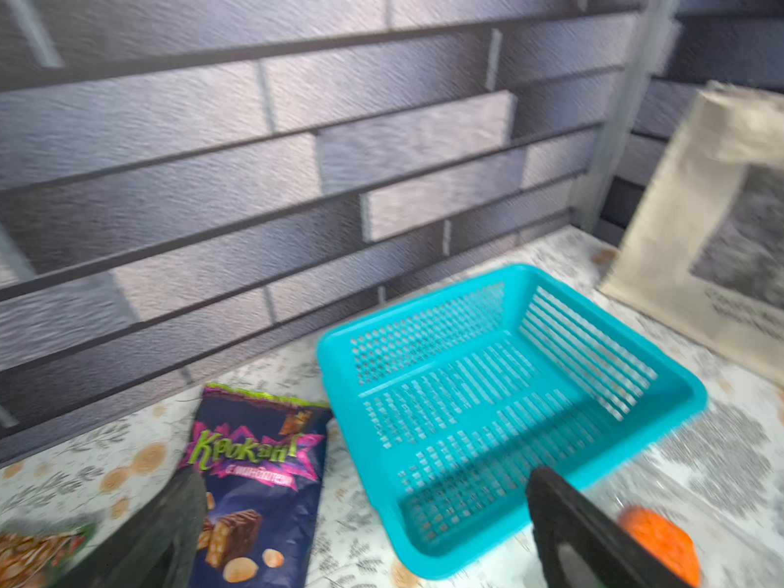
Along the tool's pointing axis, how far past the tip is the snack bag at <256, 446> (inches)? About 7.5 in.
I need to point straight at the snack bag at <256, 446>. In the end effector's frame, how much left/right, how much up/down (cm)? Left: 11.4 cm / down: 21.4 cm.
